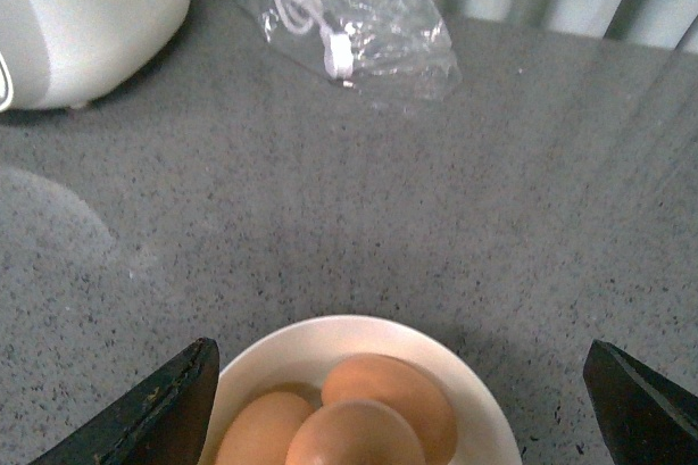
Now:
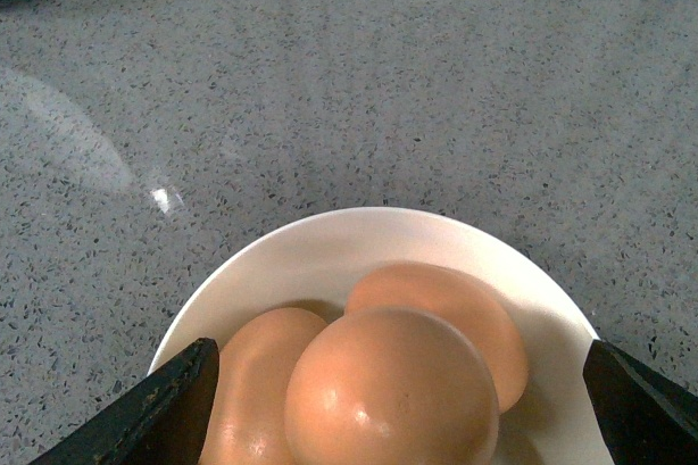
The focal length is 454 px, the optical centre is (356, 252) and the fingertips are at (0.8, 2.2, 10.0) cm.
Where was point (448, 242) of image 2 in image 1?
[402, 341]
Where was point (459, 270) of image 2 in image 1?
[410, 360]
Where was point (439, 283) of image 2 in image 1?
[392, 374]
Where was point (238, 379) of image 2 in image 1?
[245, 452]
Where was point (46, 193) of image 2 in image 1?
[69, 290]
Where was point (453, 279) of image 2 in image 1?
[404, 369]
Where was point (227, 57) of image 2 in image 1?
[222, 171]
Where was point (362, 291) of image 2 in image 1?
[334, 381]
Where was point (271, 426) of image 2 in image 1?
out of view
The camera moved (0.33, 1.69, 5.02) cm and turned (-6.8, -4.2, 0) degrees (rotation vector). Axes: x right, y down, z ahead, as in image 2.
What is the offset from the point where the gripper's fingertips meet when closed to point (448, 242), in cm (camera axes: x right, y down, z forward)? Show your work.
Match in image 1: (402, 341)
Lens distortion: small
With the camera's turn undone = (402, 341) rotated by (6.8, 4.2, 0) degrees = (435, 287)
Shift in y = 287 - 242 = 45 px
Pixels from centre = 287 - 252 = 35 px
Depth = (focal length * move down - pixels from centre * move ahead) / shift = (454 * 1.69 - 35 * 5.02) / 45 = (767.26 - 175.7) / 45 = 591.56 / 45 = 13.1 cm
Right of the camera = (x - centre x) * depth / focal length = (448 - 356) * 13.1 / 454 = 2.7 cm
Down from the camera = (y - centre y) * depth / focal length = (242 - 252) * 13.1 / 454 = -0.3 cm
Offset = (right, down, depth) - fingertips = (2.7, -0.3, 13.1) - (0.8, 2.2, 10.0) = (1.9, -2.5, 3.1) cm
Would closing now pinch that exact spot? no
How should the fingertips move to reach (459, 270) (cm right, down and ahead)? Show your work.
Match in image 1: (410, 360)
Lens distortion: small
With the camera's turn undone = (410, 360) rotated by (6.8, 4.2, 0) degrees = (443, 305)
Shift in y = 305 - 270 = 35 px
Pixels from centre = 305 - 252 = 53 px
Depth = (focal length * move down - pixels from centre * move ahead) / shift = (454 * 1.69 - 53 * 5.02) / 35 = (767.26 - 266.06) / 35 = 501.2 / 35 = 14.3 cm
Right of the camera = (x - centre x) * depth / focal length = (459 - 356) * 14.3 / 454 = 3.2 cm
Down from the camera = (y - centre y) * depth / focal length = (270 - 252) * 14.3 / 454 = 0.6 cm
Offset = (right, down, depth) - fingertips = (3.2, 0.6, 14.3) - (0.8, 2.2, 10.0) = (2.4, -1.6, 4.3) cm
Would closing now pinch that exact spot? no
